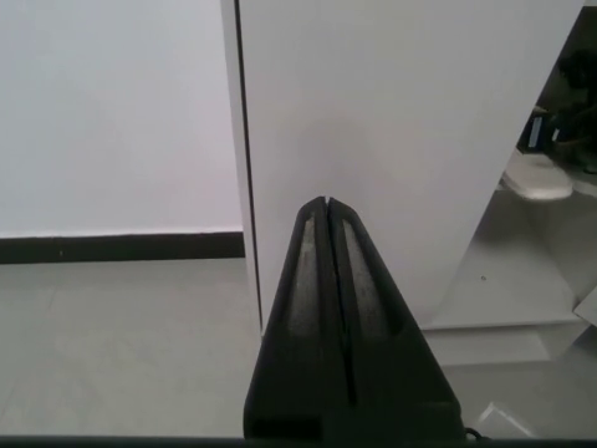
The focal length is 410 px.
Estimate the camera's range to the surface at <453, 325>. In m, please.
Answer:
About 0.554 meters
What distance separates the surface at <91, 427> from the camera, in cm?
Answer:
About 55.7 centimeters
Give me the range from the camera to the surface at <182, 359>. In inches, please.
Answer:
About 25.2 inches
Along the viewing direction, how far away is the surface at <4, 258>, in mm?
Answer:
About 727 millimeters
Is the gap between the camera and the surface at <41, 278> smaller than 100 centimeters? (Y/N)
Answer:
Y
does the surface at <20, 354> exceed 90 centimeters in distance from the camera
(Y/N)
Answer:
N
